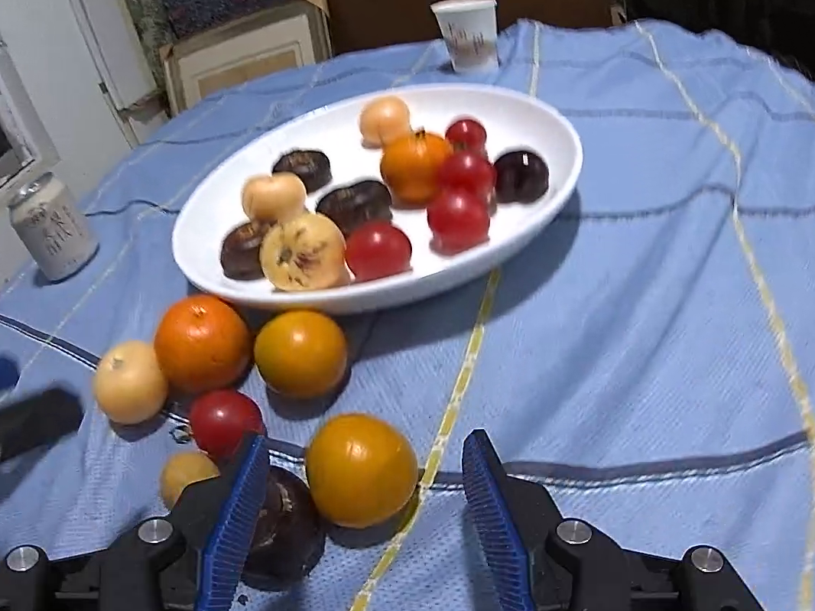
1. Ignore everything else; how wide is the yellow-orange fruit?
Around 1.4 inches
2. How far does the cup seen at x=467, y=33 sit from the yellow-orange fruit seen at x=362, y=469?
Around 18.7 inches
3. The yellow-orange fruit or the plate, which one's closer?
The yellow-orange fruit
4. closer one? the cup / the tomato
The tomato
